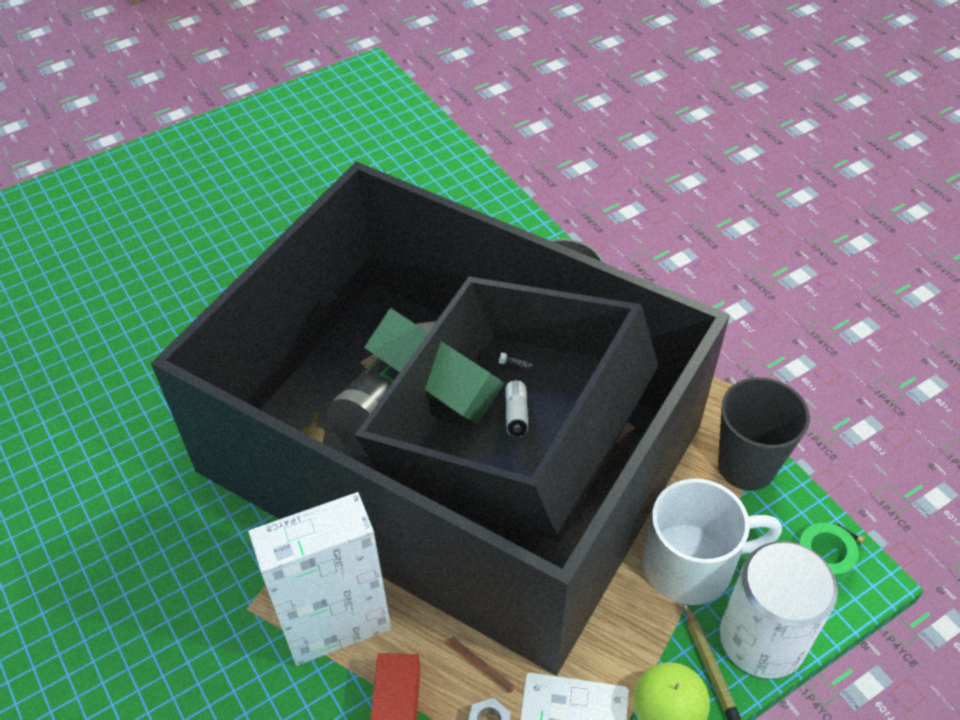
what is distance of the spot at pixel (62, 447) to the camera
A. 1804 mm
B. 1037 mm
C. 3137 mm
B. 1037 mm
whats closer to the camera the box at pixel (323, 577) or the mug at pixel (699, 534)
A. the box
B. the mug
A. the box
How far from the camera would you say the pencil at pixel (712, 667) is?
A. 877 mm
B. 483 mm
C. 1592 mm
A. 877 mm
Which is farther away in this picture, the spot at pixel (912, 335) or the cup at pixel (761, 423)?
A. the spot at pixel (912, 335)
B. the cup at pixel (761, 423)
A. the spot at pixel (912, 335)
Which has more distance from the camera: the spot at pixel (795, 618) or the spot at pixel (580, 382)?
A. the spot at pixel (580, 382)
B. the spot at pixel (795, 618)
A. the spot at pixel (580, 382)
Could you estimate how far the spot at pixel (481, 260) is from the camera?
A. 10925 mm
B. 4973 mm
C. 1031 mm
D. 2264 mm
C. 1031 mm
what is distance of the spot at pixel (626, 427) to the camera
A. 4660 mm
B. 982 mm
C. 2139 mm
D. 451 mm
B. 982 mm
